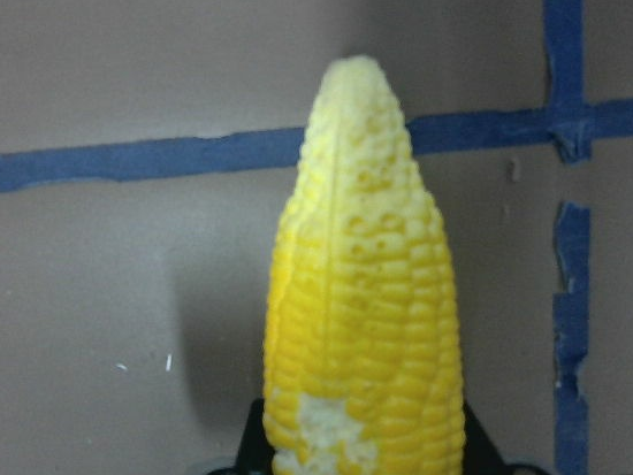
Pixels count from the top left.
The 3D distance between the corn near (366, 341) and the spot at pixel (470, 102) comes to 74 millimeters.
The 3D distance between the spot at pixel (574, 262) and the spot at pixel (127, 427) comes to 146 millimeters.
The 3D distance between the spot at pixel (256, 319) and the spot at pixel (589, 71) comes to 117 millimeters.
